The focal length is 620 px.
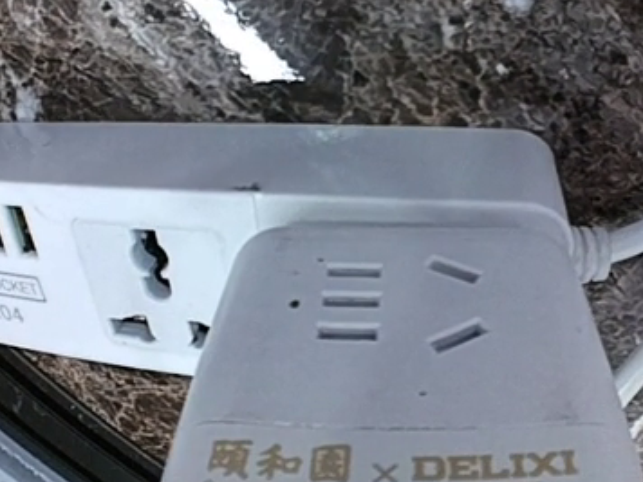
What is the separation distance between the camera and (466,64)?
11.7 cm

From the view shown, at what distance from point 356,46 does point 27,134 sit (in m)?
0.081

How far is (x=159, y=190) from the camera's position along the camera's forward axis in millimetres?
112

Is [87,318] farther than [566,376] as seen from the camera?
Yes

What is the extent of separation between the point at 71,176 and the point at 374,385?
0.079 metres

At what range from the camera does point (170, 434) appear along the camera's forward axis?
205 mm

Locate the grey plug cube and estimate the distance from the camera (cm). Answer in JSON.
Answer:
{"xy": [401, 401], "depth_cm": 7.0}

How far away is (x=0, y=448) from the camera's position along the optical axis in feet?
0.777

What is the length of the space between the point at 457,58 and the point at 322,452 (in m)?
0.083

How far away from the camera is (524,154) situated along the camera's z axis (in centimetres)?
11.3

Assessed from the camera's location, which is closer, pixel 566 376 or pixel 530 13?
pixel 566 376

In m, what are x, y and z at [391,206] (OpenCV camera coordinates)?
(0.012, -0.006, 0.103)

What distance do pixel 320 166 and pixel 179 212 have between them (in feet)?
0.090

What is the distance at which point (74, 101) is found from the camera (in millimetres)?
140

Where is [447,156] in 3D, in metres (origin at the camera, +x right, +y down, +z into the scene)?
(0.024, -0.016, 0.114)

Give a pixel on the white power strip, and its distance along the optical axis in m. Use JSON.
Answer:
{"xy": [58, 239], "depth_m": 0.122}

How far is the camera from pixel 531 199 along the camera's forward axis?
0.331 feet

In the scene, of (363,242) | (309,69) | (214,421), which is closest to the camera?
(214,421)

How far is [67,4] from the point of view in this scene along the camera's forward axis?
126 millimetres
